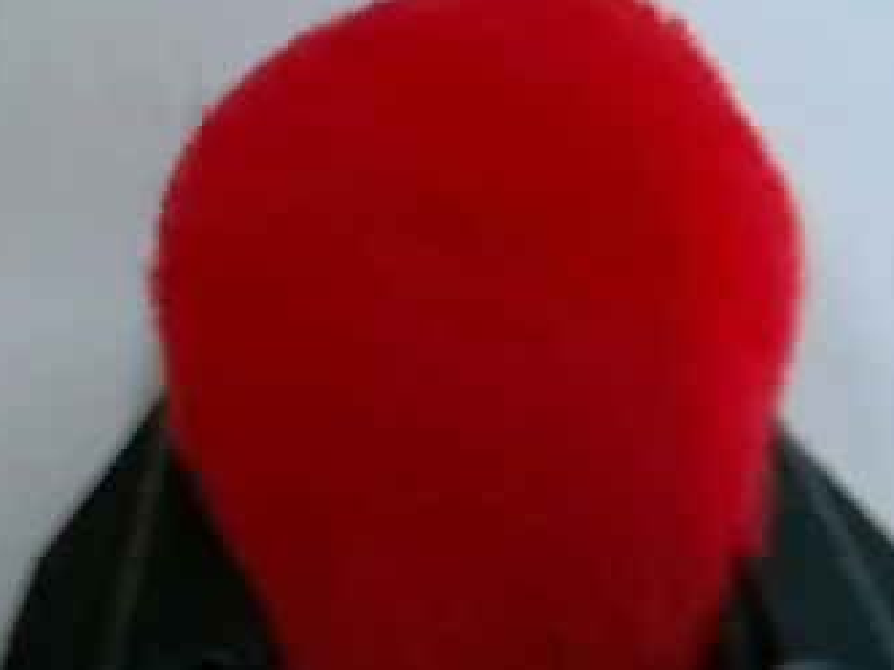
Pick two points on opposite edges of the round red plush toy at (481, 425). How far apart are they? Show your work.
Actual size ≈ 3.6 cm
Edge pixels: (192, 467), (778, 383)
Size in the image = √((778 − 192)² + (467 − 383)²) = 592 px
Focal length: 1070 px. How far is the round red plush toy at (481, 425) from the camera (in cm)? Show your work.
Distance = focal length × actual size / size in the image = 1070 × 3.6 / 592 = 6.5 cm
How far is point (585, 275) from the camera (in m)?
0.061
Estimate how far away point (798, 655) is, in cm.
5.6
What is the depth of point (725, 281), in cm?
6.3
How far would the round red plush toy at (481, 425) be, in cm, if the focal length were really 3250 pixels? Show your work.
Distance = focal length × actual size / size in the image = 3250 × 3.6 / 592 = 19.8 cm
